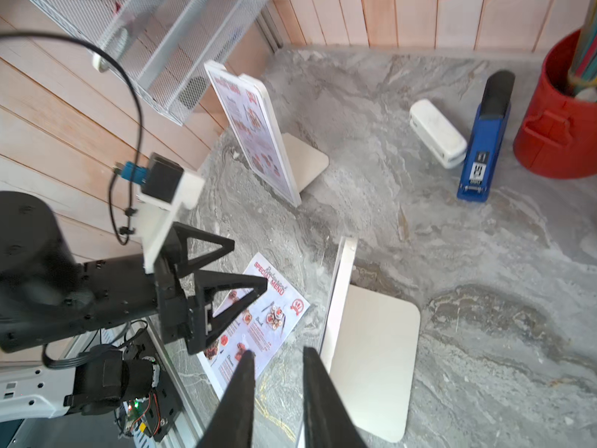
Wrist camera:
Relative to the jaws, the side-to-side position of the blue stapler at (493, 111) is 262 mm to the right.
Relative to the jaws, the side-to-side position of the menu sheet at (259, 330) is 39 mm to the left.
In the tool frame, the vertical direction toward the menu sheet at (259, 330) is down.
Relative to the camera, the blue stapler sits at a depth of 311 mm.
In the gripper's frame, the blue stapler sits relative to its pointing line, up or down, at 63 mm up.
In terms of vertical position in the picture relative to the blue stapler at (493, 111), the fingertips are further down.
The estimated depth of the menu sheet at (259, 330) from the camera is 421 mm.
